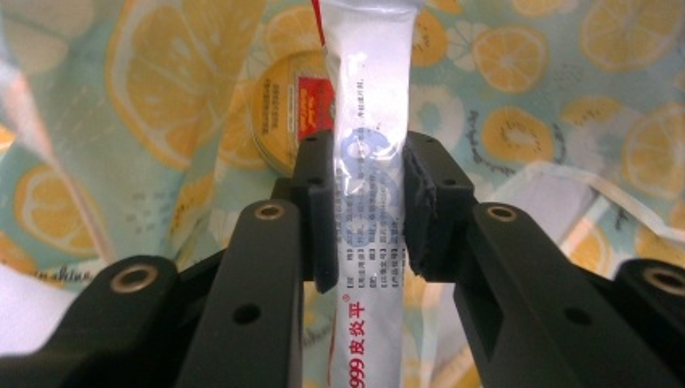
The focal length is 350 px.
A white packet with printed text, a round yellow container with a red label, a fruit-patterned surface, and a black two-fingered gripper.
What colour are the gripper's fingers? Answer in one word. Black
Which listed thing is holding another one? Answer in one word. Gripper
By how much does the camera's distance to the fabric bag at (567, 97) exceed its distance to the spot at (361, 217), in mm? About 133 millimetres
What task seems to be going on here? The gripper is picking up or placing a long white packet in what looks like a fruit-patterned bag.
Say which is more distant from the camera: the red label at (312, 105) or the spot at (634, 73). The spot at (634, 73)
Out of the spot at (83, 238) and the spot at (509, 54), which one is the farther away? The spot at (509, 54)
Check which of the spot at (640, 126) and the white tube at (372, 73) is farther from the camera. The spot at (640, 126)
